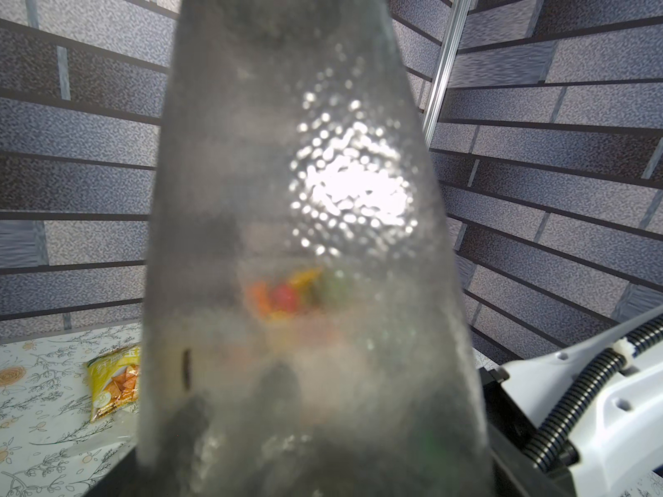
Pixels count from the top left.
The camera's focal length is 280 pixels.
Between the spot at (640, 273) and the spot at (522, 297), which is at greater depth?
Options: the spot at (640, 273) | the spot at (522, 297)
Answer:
the spot at (522, 297)
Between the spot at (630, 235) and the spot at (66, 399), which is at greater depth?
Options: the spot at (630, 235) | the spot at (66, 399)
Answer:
the spot at (630, 235)
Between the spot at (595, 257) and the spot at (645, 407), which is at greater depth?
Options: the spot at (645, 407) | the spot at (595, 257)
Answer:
the spot at (595, 257)
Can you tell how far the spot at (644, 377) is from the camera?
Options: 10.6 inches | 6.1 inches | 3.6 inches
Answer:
6.1 inches
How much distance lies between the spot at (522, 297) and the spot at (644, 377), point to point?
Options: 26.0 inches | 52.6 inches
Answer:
26.0 inches
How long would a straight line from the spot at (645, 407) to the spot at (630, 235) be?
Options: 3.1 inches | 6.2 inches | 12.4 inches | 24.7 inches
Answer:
24.7 inches
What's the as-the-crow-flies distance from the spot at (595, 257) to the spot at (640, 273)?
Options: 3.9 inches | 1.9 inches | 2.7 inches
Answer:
2.7 inches
